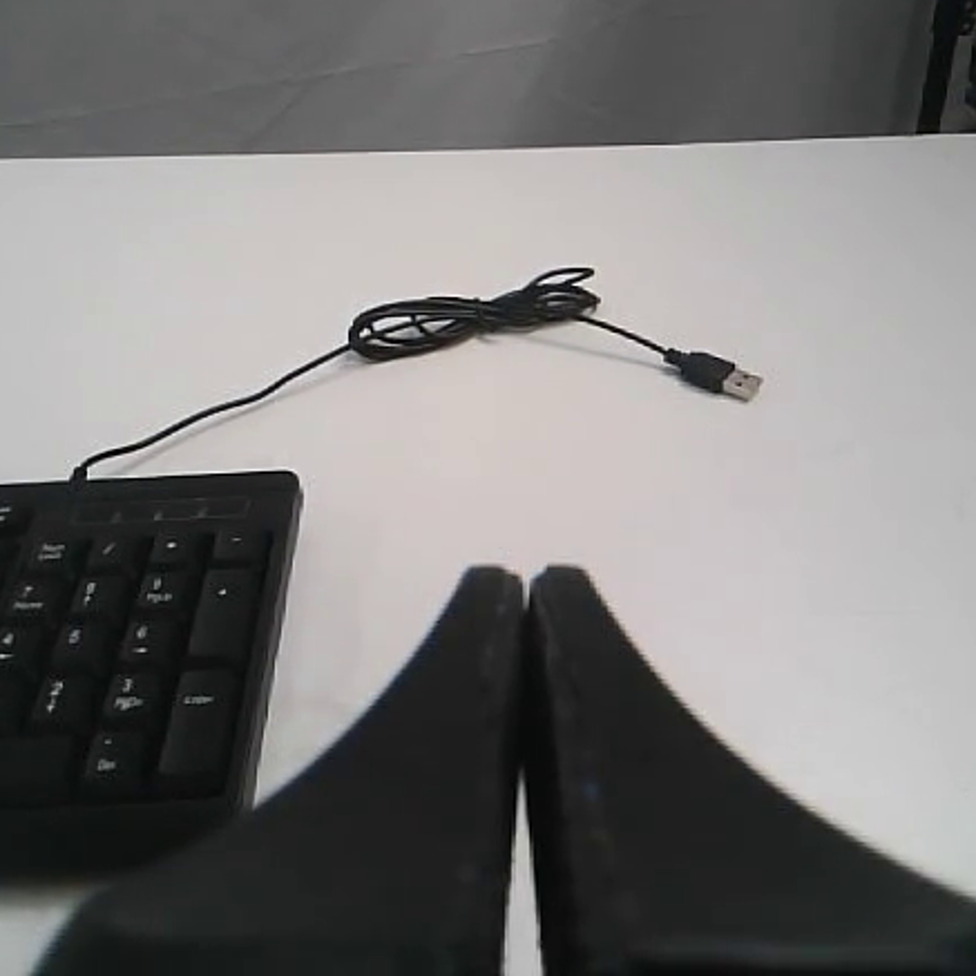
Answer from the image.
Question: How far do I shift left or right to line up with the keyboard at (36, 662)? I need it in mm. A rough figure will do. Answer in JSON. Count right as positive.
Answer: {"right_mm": -134}

